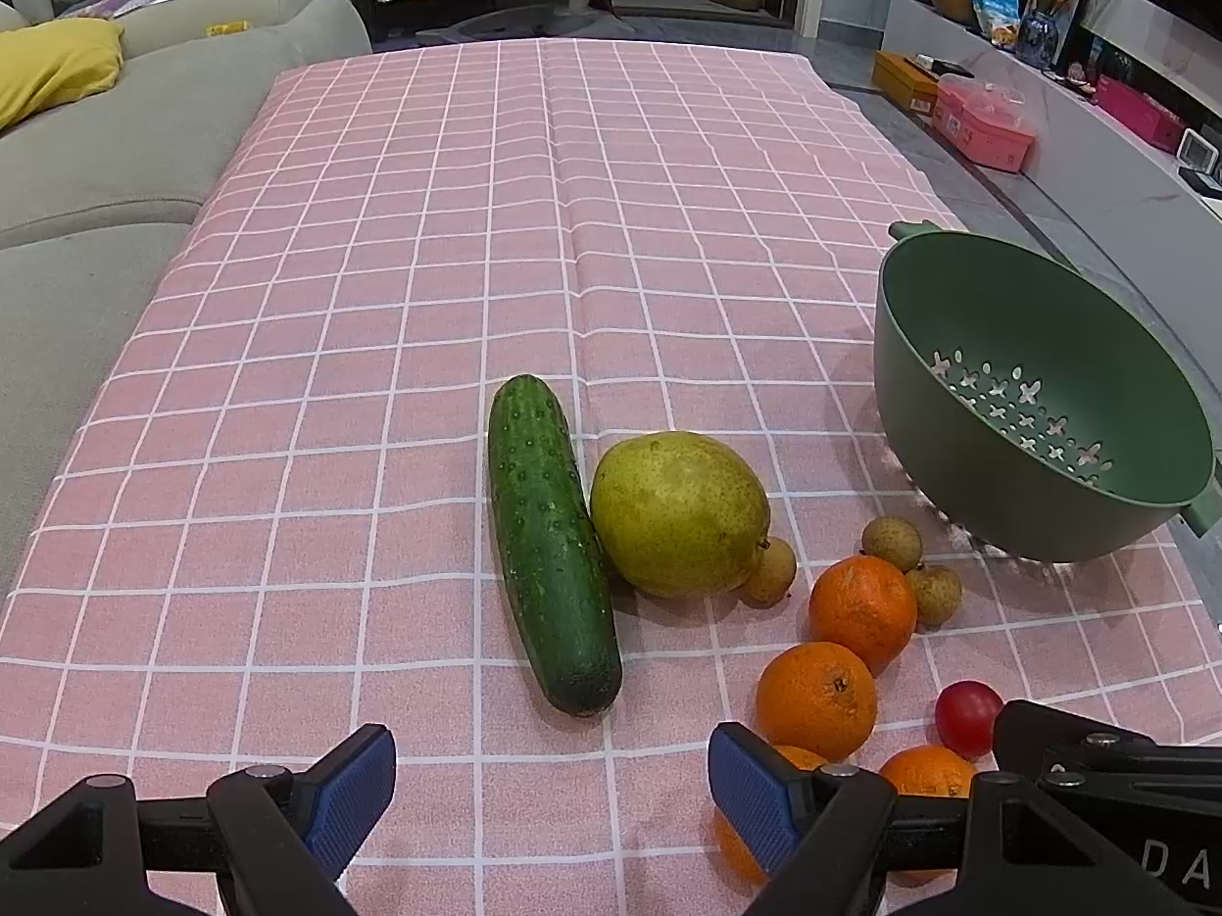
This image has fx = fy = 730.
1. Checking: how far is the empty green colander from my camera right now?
Roughly 30.0 centimeters
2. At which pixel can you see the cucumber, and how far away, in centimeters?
552,545, 26.4 centimeters
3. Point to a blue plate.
No blue plate in this image
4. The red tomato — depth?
Roughly 24.0 centimeters
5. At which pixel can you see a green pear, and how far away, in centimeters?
680,512, 24.6 centimeters
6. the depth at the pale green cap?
Not in frame
